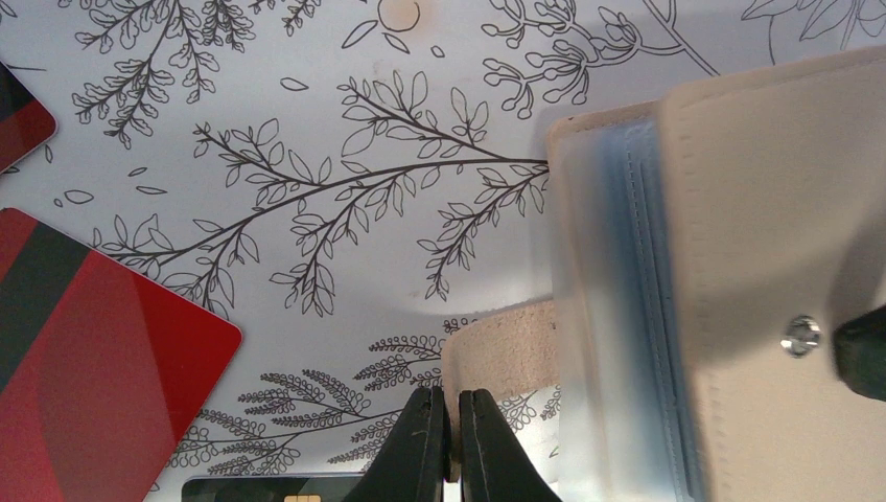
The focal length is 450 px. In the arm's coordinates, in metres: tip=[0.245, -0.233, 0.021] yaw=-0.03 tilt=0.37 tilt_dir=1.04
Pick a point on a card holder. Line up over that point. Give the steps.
Card holder: pixel (752, 241)
Where the gripper would land: (442, 385)
Gap right in the picture ≈ 0.057 m
Gap up in the picture ≈ 0.036 m
Picture right, in the arm's axes = (cos(yaw), sin(yaw)) = (cos(-0.03), sin(-0.03)) = (1.000, -0.030)
Picture up, in the arm's axes = (-sin(yaw), cos(yaw)) = (0.030, 1.000)
Move = gap right × picture right + gap up × picture up = 0.057 × (1.000, -0.030) + 0.036 × (0.030, 1.000) = (0.058, 0.034) m
New position = tip + move = (0.245, -0.233) + (0.058, 0.034) = (0.303, -0.199) m
Distance to move = √(0.058² + 0.034²) = 0.067 m
Lined up before the move (within 0.02 m)? 0.067 ≥ 0.02, so no
